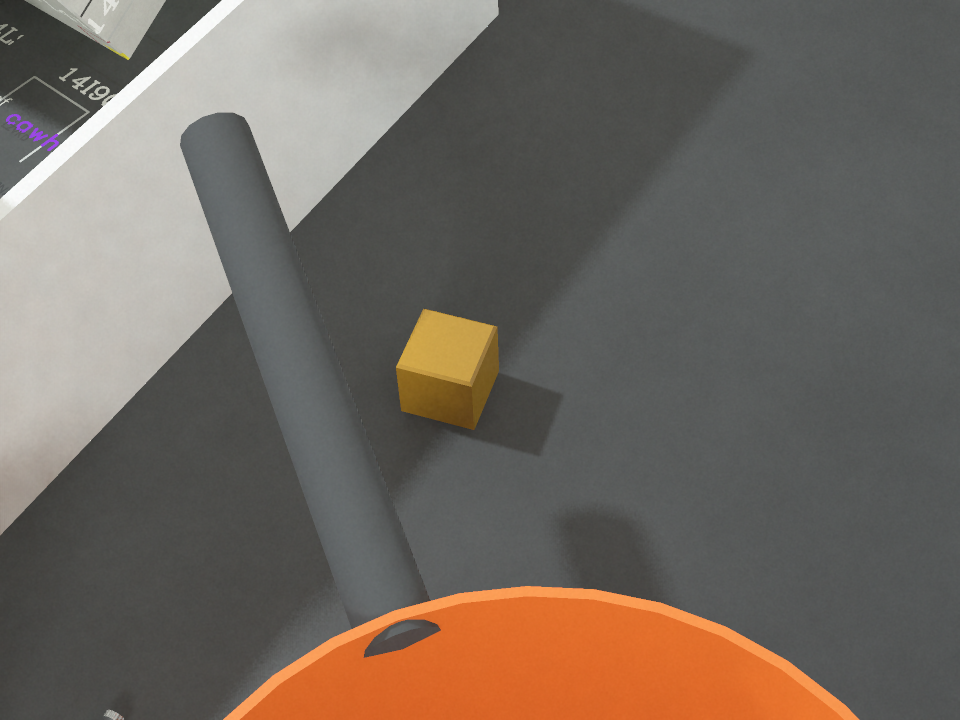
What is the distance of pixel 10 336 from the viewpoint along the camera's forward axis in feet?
1.708

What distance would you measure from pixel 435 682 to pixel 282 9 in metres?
0.261

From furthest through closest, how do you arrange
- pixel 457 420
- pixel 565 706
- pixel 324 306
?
pixel 324 306
pixel 457 420
pixel 565 706

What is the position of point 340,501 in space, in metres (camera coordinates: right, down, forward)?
(-0.037, 0.038, 0.424)

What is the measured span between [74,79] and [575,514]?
0.948 feet

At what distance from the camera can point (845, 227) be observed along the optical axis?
25.17 inches

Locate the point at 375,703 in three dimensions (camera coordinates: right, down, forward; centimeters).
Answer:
(-2.8, 9.3, 43.4)

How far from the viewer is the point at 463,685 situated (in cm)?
44.4

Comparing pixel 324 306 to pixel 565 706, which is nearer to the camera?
pixel 565 706

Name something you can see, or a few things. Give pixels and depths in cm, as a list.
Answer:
- block [448,368]: 56.6 cm

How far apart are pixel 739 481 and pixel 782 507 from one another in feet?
0.058

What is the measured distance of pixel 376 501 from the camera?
426 millimetres

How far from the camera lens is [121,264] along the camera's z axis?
557 mm

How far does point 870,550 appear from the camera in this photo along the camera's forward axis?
21.59 inches

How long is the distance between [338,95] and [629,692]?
29.1 centimetres

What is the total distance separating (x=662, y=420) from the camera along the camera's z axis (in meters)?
0.584

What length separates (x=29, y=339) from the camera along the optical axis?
53.0 centimetres

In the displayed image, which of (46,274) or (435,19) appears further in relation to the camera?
(435,19)
